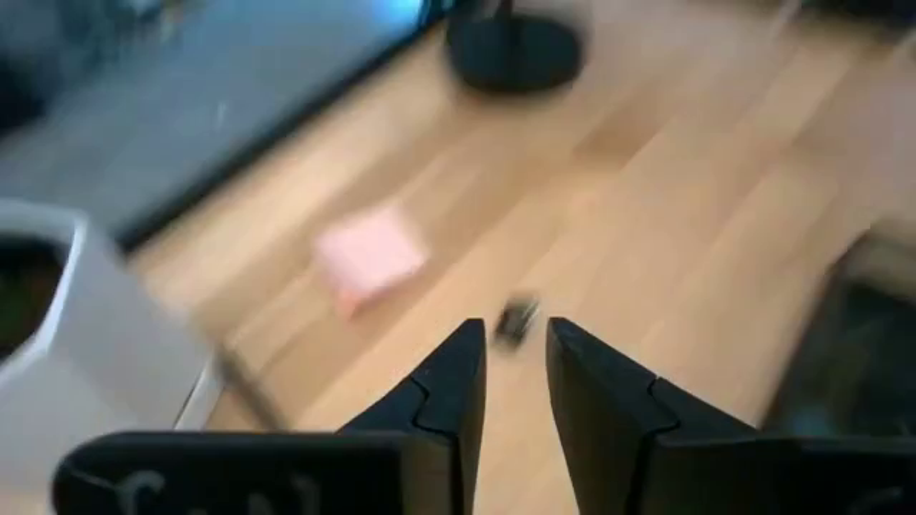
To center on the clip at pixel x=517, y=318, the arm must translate right.
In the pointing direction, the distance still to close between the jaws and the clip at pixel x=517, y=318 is 20 cm.
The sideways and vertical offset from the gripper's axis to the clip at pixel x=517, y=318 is 3 cm right and 10 cm down.
